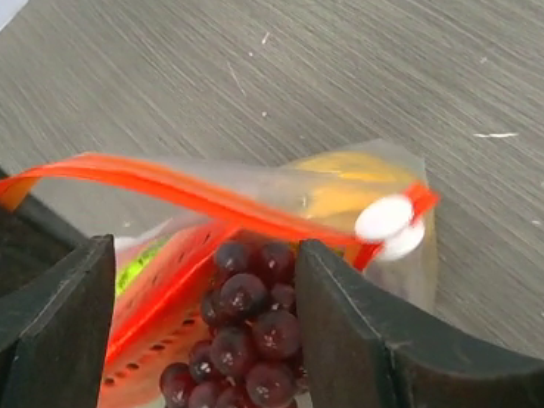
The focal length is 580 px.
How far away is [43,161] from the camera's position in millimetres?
488

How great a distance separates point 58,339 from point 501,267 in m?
0.319

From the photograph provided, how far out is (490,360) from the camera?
0.075 metres

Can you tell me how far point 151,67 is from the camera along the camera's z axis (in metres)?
0.484

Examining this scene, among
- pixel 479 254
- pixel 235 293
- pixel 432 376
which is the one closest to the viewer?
pixel 432 376

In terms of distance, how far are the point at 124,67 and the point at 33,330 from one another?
17.40 inches

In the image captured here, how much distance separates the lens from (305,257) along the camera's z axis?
5.25 inches

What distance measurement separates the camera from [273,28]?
459 millimetres

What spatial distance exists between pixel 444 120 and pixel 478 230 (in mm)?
78

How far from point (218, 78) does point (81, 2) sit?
0.601 ft

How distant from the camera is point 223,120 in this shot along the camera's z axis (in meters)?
0.447

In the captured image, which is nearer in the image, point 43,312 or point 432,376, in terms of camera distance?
point 432,376

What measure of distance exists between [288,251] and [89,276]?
124mm

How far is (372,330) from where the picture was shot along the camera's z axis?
8.8cm

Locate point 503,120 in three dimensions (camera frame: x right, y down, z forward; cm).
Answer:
(14.8, -5.5, 38.7)

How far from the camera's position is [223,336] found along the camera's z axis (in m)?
0.223

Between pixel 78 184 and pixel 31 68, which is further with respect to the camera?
pixel 31 68

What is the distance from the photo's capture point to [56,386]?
9.2 centimetres

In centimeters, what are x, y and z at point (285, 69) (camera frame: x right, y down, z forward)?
(1.0, -10.3, 44.4)

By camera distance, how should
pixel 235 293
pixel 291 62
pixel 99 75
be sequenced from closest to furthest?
1. pixel 235 293
2. pixel 291 62
3. pixel 99 75

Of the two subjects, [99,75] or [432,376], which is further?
[99,75]

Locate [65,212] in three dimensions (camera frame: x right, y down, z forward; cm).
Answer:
(-17.1, 0.7, 46.5)
